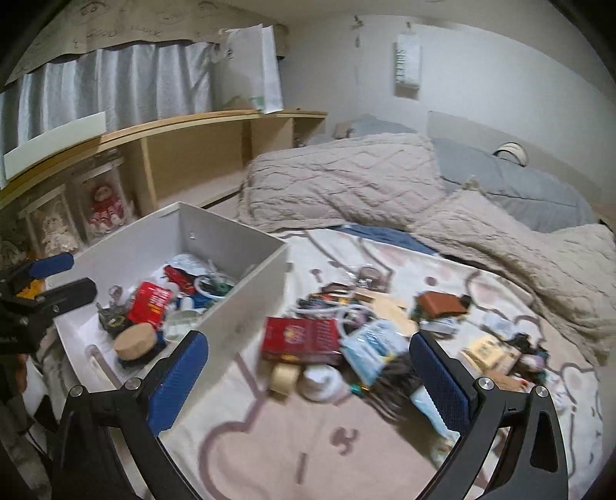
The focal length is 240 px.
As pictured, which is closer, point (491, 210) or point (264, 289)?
point (264, 289)

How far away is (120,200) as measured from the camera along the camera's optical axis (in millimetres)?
478

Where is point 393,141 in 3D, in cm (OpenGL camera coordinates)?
(28.4, 42.0, -69.4)

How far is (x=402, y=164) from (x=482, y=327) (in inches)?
21.64

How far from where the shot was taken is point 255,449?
0.191 meters

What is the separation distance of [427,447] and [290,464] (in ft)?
0.502

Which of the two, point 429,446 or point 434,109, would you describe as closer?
point 429,446

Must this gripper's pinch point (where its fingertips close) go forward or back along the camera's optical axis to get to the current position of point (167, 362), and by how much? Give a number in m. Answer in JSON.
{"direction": "back", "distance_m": 0.053}

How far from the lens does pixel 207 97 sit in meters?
0.768

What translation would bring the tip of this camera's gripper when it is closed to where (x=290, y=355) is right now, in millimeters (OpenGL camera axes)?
(-22, -64, -121)

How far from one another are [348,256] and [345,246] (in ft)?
0.115

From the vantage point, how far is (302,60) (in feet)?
3.287

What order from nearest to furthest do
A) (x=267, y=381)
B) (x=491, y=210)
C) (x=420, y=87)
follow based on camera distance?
(x=267, y=381) < (x=491, y=210) < (x=420, y=87)

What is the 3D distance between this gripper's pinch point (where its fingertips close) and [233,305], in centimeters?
14.2

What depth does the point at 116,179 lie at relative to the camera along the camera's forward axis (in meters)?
0.440

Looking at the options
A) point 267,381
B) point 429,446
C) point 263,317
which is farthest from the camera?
point 263,317

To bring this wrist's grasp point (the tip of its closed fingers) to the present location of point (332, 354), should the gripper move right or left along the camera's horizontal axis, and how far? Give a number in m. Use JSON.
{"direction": "right", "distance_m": 0.023}

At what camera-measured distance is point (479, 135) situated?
79.9 centimetres

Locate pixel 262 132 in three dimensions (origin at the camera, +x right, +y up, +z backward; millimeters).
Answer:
(-230, 641, -1004)

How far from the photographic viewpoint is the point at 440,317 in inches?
12.83

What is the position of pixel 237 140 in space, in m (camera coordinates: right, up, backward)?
(-0.351, 0.599, -0.999)

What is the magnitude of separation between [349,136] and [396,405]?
890 mm

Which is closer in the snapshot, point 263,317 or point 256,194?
point 263,317

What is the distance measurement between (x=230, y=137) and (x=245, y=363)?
1026mm

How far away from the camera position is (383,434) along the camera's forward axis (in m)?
0.210

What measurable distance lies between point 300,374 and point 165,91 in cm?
104.0

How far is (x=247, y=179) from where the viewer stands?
0.715 m
